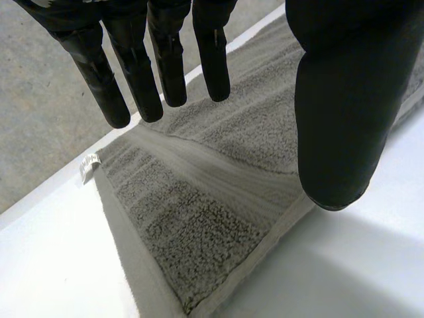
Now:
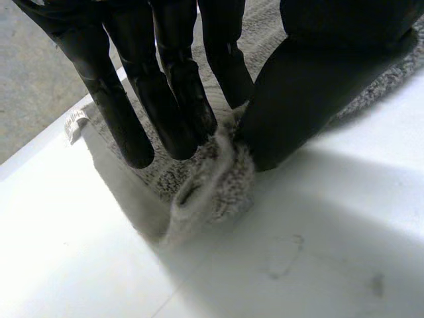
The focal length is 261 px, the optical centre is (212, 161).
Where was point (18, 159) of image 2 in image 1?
[40, 193]
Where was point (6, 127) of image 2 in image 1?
[32, 163]
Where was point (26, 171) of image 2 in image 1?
[44, 207]
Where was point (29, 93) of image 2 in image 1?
[55, 134]
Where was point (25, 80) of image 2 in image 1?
[53, 122]
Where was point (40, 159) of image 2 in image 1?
[57, 197]
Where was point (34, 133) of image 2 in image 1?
[56, 168]
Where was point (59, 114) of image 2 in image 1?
[80, 152]
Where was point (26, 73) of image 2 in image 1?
[54, 117]
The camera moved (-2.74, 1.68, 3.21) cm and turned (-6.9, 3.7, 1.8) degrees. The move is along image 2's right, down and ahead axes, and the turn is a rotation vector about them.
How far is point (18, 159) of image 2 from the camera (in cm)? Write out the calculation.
Match in image 1: (40, 193)
Lens distortion: small
Without the rotation = (40, 193) rotated by (6.9, -3.7, -1.8) degrees = (17, 168)
Parallax in y = 168 - 159 = 9 px, too small to triangulate
Estimated depth ≈ 45.9 cm
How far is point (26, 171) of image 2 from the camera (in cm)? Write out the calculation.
Match in image 1: (44, 207)
Lens distortion: small
Without the rotation = (44, 207) rotated by (6.9, -3.7, -1.8) degrees = (23, 182)
Parallax in y = 182 - 171 = 11 px
Pixels from centre = 182 - 161 = 21 px
Depth = (focal length × move down - pixels from centre × move ahead) / parallax = (261 × 1.68 - 21 × 3.21) / 11 = (438.48 - 67.41) / 11 = 371.07 / 11 = 33.7 cm
